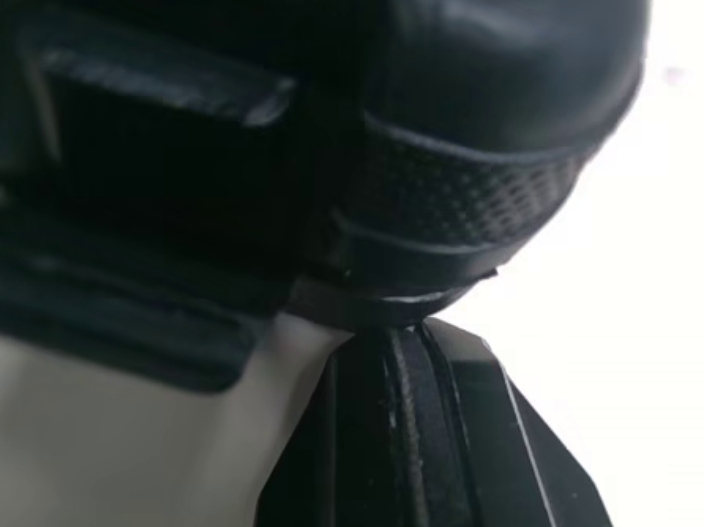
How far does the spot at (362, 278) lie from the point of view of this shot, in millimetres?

Its depth is about 63 millimetres.

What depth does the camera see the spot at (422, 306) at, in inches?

It's about 3 inches away.

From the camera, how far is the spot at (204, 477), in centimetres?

Maybe 8 centimetres.

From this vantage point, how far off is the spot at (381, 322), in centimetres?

About 8 centimetres.

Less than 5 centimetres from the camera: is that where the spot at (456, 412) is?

No.

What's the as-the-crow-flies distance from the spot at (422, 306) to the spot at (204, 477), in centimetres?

About 4 centimetres, straight-line.

